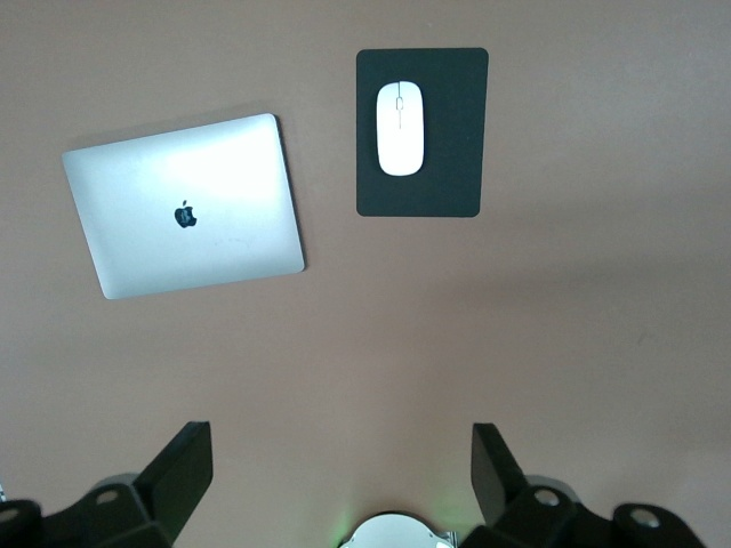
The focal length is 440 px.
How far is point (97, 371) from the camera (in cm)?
68.1
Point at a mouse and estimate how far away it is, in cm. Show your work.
Position in the image: (400, 103)
Edge pixels: (399, 81), (399, 175)
Span in pixels = 175 - 81 = 94 px
Physical span ≈ 11.4 cm
Depth = focal length · physical span / span in pixels = 440 · 11.4 / 94 = 53.4 cm
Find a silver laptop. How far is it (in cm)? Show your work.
Position in the image: (186, 208)
Edge pixels: (168, 132), (197, 286)
Span in pixels = √((197 - 168)² + (286 - 132)²) = 157 px
Physical span ≈ 21.2 cm
Depth = focal length · physical span / span in pixels = 440 · 21.2 / 157 = 59.4 cm
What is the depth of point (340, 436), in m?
0.682
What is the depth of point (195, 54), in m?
0.564
